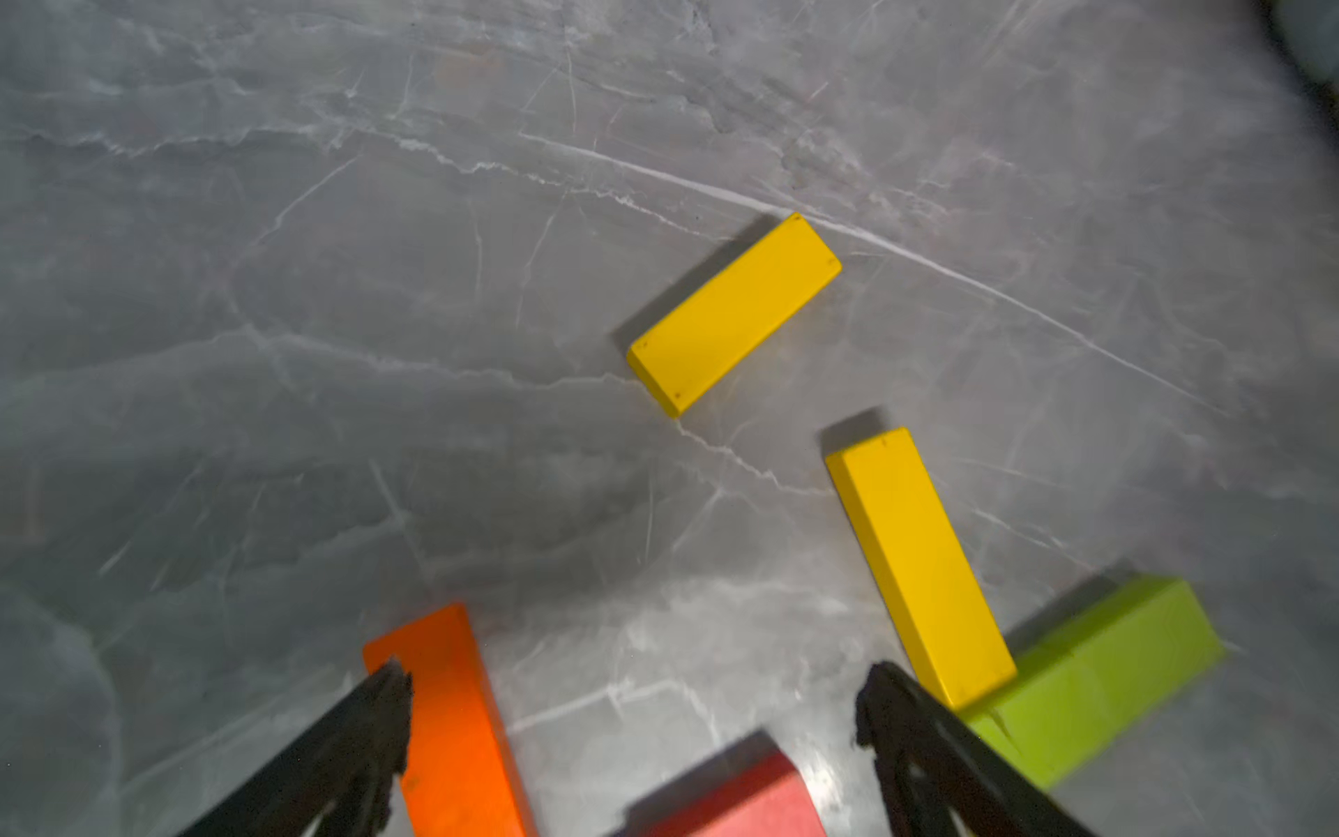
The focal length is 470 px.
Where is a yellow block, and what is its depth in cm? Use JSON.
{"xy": [741, 306], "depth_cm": 18.1}
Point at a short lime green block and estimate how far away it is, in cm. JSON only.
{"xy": [1141, 643], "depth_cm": 17.5}
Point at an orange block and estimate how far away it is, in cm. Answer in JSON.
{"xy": [457, 782], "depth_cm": 13.9}
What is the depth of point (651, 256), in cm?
19.7
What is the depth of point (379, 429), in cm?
17.0
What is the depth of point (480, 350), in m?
0.180
